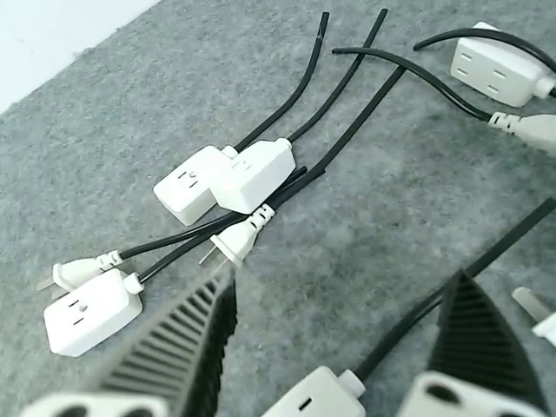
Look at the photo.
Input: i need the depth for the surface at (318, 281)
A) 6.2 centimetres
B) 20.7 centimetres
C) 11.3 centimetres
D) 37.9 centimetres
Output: B)
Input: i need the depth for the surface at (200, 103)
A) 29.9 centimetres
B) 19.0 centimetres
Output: A)
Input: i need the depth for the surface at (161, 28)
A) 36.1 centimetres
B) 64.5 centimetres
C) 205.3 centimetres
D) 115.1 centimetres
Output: A)
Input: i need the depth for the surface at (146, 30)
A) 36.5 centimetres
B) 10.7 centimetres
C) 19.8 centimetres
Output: A)
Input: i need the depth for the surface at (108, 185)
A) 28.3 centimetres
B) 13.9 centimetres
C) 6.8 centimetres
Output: A)
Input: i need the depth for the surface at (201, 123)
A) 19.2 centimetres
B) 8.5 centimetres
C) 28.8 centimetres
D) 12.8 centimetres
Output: C)
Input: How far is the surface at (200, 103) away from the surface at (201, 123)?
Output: 2.0 centimetres
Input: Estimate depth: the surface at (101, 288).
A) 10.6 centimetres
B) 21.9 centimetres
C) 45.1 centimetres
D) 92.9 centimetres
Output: B)
